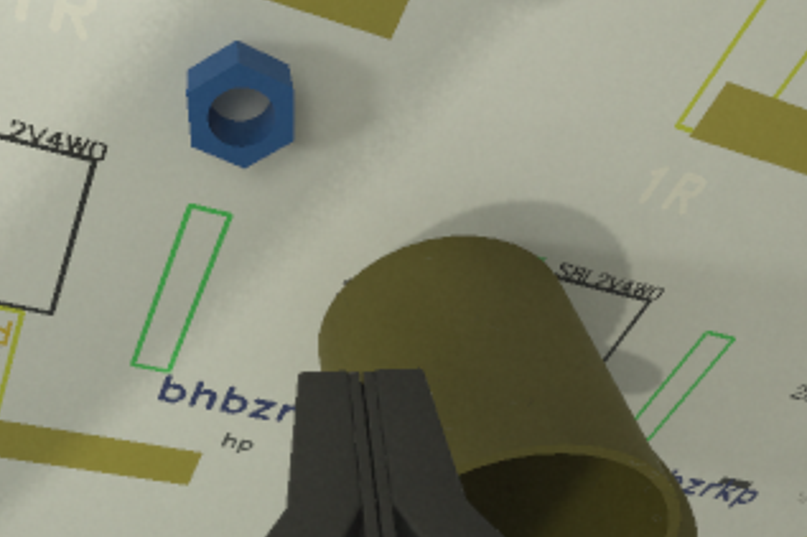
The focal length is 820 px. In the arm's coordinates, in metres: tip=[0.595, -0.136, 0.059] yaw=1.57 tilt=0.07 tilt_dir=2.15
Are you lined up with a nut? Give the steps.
Nut: at (240, 133)
Spot straight below the gripper: (290, 60)
Error right in the picture ≈ -0.014 m
Error up in the picture ≈ -0.017 m
Picture right, in the arm's axes = (cos(yaw), sin(yaw)) = (cos(1.57), sin(1.57)) = (0.001, 1.000)
Picture up, in the arm's axes = (-sin(yaw), cos(yaw)) = (-1.000, 0.001)
Move = error right · picture right + error up · picture up = -0.014 · (0.001, 1.000) + (-0.017) · (-1.000, 0.001) = (0.017, -0.014) m
New position = tip + move = (0.595, -0.136) + (0.017, -0.014) = (0.612, -0.150) m
Distance to move = √(0.017² + (-0.014)²) = 0.022 m
Lined up (within 0.02 m)? 0.022 ≥ 0.02, so no
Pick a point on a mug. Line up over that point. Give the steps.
Mug: at (518, 403)
Spot straight below the gripper: (290, 60)
Error right in the picture ≈ 0.047 m
Error up in the picture ≈ -0.060 m
Picture right, in the arm's axes = (cos(yaw), sin(yaw)) = (cos(1.57), sin(1.57)) = (0.001, 1.000)
Picture up, in the arm's axes = (-sin(yaw), cos(yaw)) = (-1.000, 0.001)
Move = error right · picture right + error up · picture up = 0.047 · (0.001, 1.000) + (-0.060) · (-1.000, 0.001) = (0.060, 0.047) m
New position = tip + move = (0.595, -0.136) + (0.060, 0.047) = (0.655, -0.089) m
Distance to move = √(0.060² + 0.047²) = 0.076 m
Lined up before moving (within 0.02 m)? 0.076 ≥ 0.02, so no
